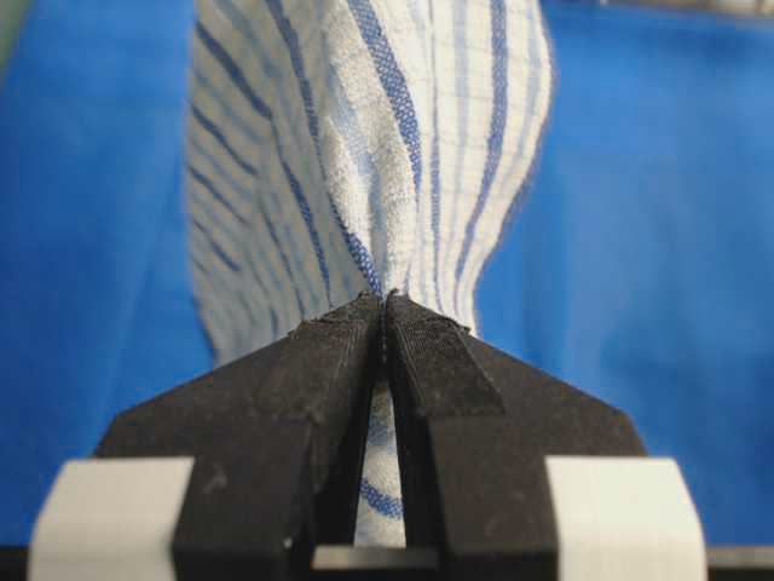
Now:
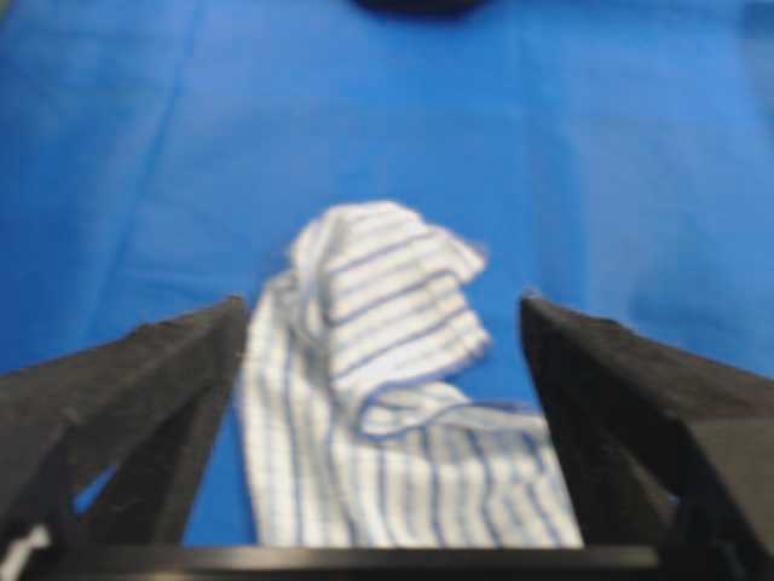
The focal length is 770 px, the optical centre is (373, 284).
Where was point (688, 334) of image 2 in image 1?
[649, 397]
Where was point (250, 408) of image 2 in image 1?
hidden
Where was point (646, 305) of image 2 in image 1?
[614, 366]
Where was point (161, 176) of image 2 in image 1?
[180, 213]
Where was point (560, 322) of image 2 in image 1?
on the gripper
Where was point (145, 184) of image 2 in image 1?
[165, 221]
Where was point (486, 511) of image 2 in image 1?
hidden
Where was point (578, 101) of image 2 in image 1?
[572, 151]
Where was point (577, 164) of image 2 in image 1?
[565, 218]
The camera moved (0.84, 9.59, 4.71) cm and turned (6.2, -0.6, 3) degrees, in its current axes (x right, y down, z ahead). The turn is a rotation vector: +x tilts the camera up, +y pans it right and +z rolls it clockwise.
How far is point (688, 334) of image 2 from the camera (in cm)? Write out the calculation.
Match in image 1: (649, 397)
Lens distortion: small
Corrected for the turn = (649, 397) rotated by (-6.2, 0.6, -3) degrees = (672, 469)
Shift in y = 469 - 334 = 135 px
Pixels from centre = 469 - 284 = 185 px
Depth = (focal length · move down - pixels from centre · move ahead) / shift = (770 · 9.59 - 185 · 4.71) / 135 = (7384.3 - 871.35) / 135 = 6512.95 / 135 = 48.2 cm
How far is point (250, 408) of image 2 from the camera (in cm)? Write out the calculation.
Match in image 1: hidden, so can't triangulate
Estimated depth ≈ 43.1 cm
